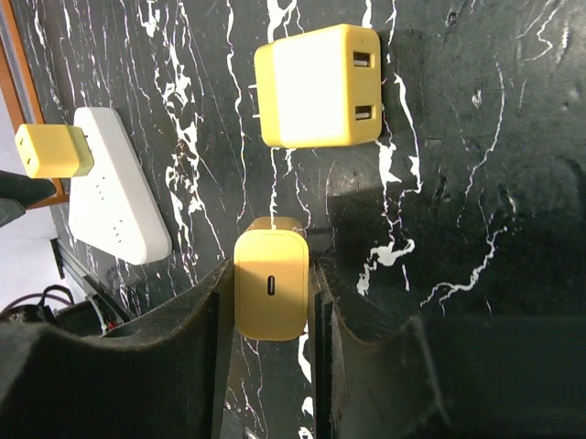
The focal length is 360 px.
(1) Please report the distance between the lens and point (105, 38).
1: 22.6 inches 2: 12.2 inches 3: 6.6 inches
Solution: 2
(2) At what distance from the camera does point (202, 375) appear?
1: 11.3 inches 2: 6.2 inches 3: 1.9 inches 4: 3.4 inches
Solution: 4
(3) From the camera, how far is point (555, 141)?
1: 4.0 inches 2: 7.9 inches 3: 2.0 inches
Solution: 1
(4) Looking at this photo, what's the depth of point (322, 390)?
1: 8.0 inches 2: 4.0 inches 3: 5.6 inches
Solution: 2
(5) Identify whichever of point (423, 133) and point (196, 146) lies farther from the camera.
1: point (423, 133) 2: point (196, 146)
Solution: 2
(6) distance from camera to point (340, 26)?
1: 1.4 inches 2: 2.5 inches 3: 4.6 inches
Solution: 3
